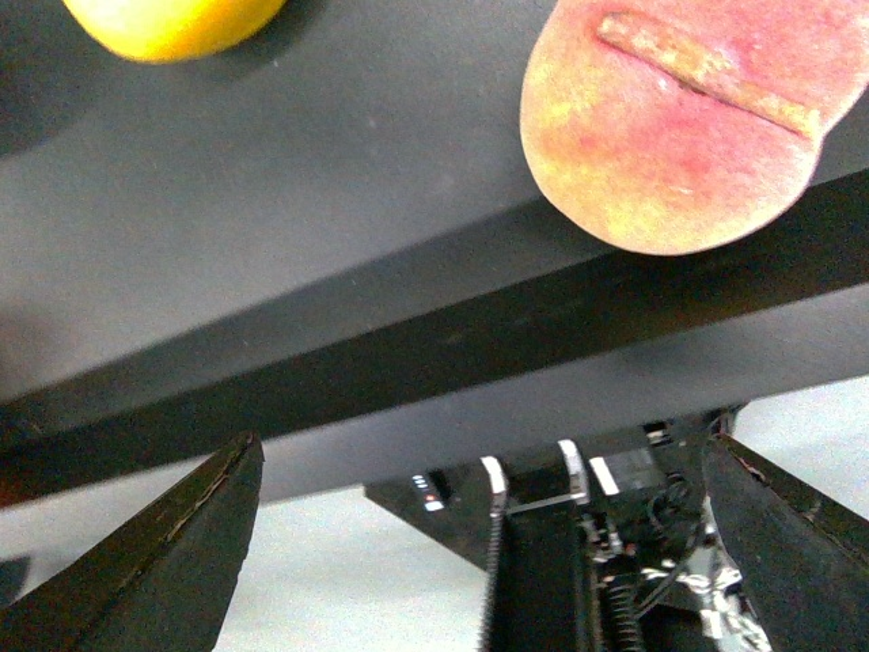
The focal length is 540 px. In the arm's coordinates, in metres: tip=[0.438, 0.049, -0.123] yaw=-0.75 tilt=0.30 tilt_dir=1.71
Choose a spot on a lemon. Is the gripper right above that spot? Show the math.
Lemon: pixel (143, 30)
Spot straight below the gripper: (522, 307)
Offset right in the picture ≈ -0.113 m
Offset up in the picture ≈ 0.085 m
Picture right, in the arm's axes = (cos(yaw), sin(yaw)) = (cos(-0.75), sin(-0.75)) = (0.732, -0.682)
Picture up, in the arm's axes = (-sin(yaw), cos(yaw)) = (0.682, 0.732)
Move = offset right × picture right + offset up × picture up = -0.113 × (0.732, -0.682) + 0.085 × (0.682, 0.732) = (-0.025, 0.139) m
Goal = tip + move = (0.438, 0.049) + (-0.025, 0.139) = (0.413, 0.188) m
Distance to move = √((-0.025)² + 0.139²) = 0.141 m
Lined up (within 0.02 m)? 0.141 ≥ 0.02, so no
